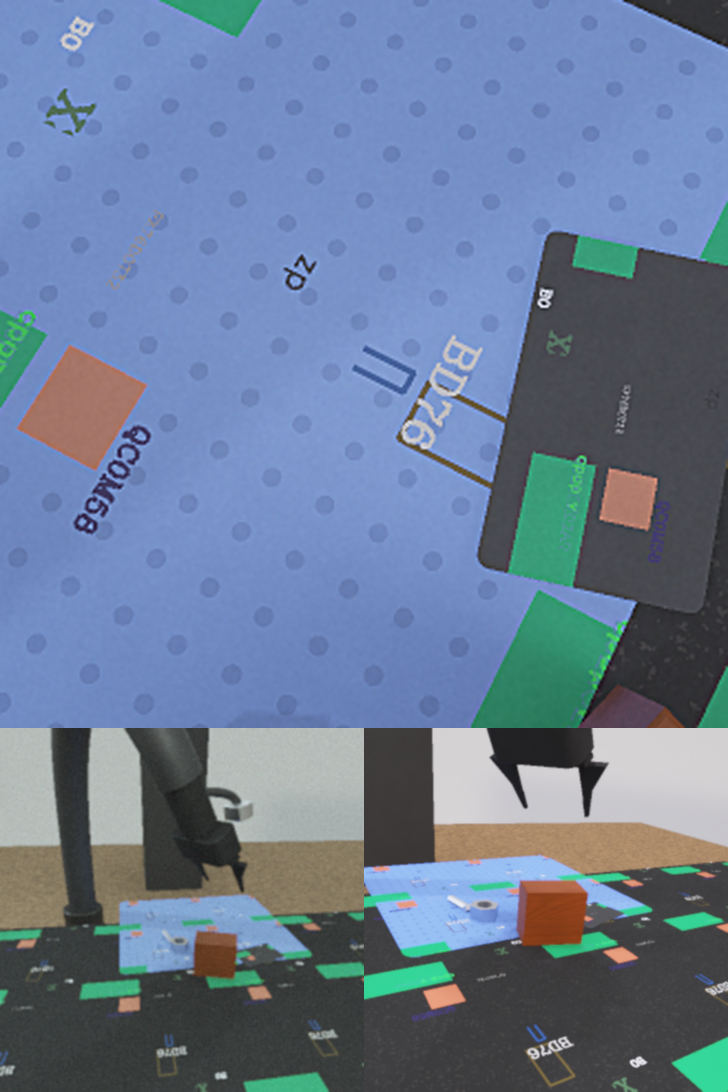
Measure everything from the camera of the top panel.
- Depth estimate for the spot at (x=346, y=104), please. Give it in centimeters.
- 27.3 cm
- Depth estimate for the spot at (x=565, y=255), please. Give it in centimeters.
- 25.6 cm
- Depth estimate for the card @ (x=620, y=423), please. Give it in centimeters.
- 24.4 cm
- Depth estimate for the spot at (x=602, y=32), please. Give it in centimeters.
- 27.1 cm
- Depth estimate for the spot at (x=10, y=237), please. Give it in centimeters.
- 27.4 cm
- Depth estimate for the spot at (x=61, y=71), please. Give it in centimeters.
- 28.4 cm
